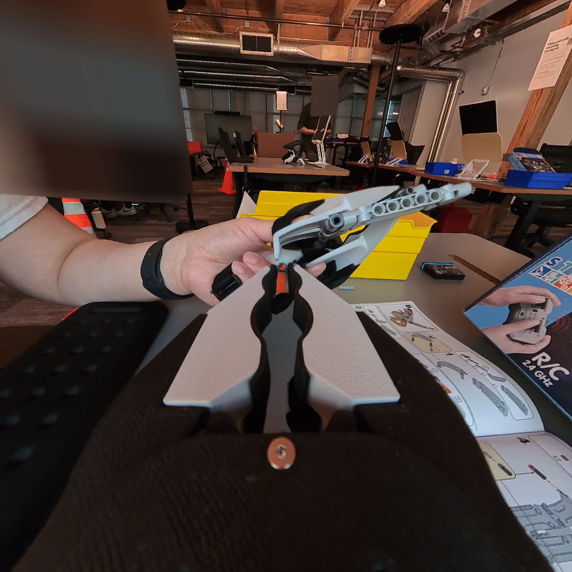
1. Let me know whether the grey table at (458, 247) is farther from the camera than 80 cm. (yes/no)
No.
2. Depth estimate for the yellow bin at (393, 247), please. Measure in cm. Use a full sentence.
The range from the camera to the yellow bin at (393, 247) is 36.3 cm.
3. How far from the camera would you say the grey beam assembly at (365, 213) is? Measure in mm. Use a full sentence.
The grey beam assembly at (365, 213) has a depth from the camera of 161 mm.
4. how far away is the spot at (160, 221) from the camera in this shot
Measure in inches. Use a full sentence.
The camera is separated from the spot at (160, 221) by 123.9 in.
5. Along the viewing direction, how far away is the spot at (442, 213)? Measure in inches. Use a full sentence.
Measured from the camera, the spot at (442, 213) is 119.2 in away.
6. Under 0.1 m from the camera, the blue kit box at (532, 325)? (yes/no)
No.
